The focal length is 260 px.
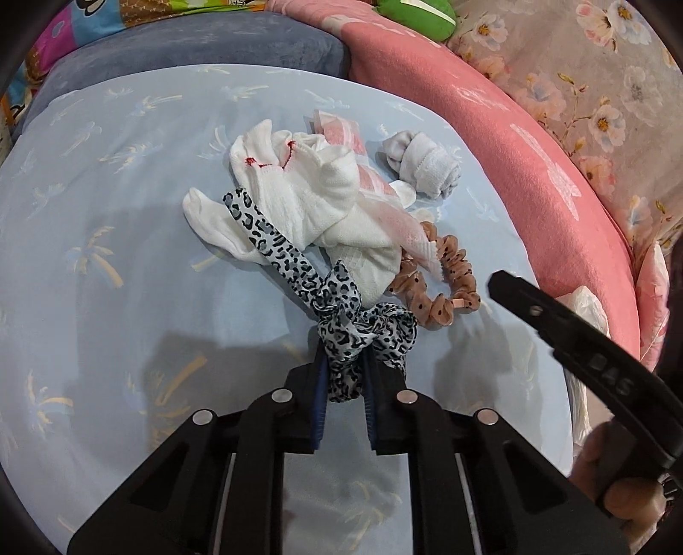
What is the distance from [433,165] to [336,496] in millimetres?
222

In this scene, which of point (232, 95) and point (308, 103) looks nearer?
point (232, 95)

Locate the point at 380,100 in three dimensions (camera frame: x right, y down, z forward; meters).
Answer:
(0.043, -0.231, 0.282)

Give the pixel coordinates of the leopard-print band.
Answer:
(342, 328)

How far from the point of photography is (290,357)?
0.402ft

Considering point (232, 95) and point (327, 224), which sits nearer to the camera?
point (327, 224)

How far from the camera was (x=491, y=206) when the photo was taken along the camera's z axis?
0.868ft

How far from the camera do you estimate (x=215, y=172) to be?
0.491 ft

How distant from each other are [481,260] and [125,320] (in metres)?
0.26

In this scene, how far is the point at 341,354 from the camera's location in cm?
10.5

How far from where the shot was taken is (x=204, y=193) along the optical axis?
0.14 m

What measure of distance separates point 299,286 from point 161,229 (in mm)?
90

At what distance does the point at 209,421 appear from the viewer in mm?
62

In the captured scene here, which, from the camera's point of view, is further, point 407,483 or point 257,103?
point 257,103

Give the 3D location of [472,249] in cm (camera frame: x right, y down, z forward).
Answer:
(10.9, -2.6, 21.1)

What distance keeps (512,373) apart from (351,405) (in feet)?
0.45

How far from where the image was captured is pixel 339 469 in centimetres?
10.4

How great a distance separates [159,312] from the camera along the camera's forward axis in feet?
0.35
